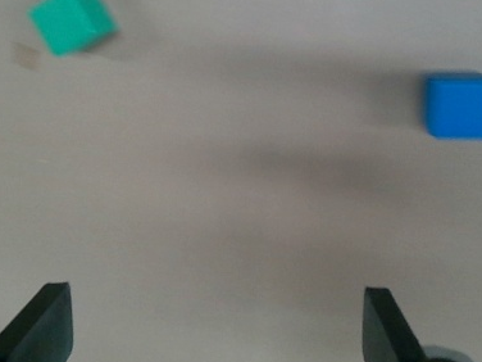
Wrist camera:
From the fingertips, the distance to the blue block at [463, 100] comes to 316 mm.
